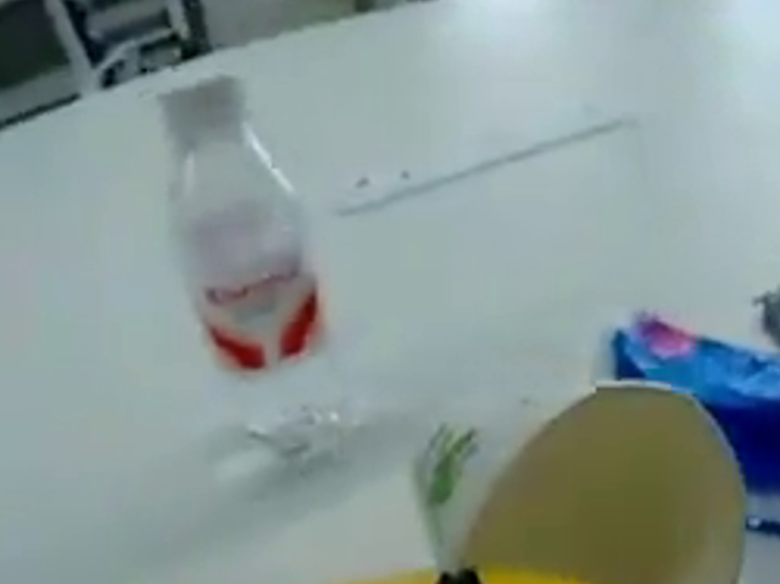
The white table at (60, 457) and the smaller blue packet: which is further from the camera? white table
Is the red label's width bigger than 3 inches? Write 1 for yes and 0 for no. 0
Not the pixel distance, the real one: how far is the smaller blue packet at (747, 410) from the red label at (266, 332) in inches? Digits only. 8.0
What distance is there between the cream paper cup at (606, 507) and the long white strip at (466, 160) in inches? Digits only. 17.1
